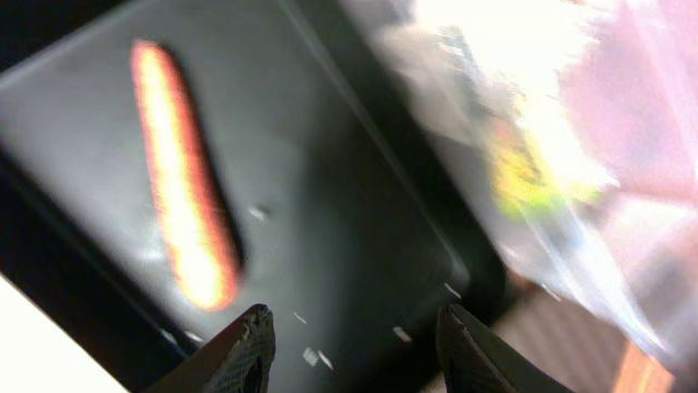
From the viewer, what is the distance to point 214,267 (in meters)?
0.200

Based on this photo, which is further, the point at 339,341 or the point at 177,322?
the point at 339,341

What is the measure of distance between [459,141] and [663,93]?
0.428 ft

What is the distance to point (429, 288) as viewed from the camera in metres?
0.243

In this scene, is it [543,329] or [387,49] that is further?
[543,329]

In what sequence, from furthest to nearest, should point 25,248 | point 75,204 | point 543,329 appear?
point 543,329
point 75,204
point 25,248

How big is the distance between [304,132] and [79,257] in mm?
135

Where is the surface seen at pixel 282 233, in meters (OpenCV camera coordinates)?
(-0.039, 0.022, 0.213)

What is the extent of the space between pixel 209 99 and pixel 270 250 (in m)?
0.092

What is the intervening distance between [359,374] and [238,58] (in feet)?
0.685

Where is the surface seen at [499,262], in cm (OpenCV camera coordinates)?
(10.9, 4.8, 25.6)

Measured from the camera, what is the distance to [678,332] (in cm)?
17.5

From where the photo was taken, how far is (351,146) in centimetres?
22.1

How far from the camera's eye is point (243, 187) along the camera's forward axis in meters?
0.205

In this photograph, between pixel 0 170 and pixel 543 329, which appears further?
pixel 543 329

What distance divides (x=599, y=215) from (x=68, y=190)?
1.120 ft

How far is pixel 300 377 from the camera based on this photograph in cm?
22.2

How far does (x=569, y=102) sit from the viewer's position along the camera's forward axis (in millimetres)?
260

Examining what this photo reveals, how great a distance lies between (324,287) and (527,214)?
0.416 ft

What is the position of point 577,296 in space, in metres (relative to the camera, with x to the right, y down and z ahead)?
(0.126, 0.055, 0.193)

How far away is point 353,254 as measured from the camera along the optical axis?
0.226 meters

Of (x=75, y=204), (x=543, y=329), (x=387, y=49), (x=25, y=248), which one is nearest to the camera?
(x=25, y=248)

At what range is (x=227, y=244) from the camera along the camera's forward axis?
8.06 inches
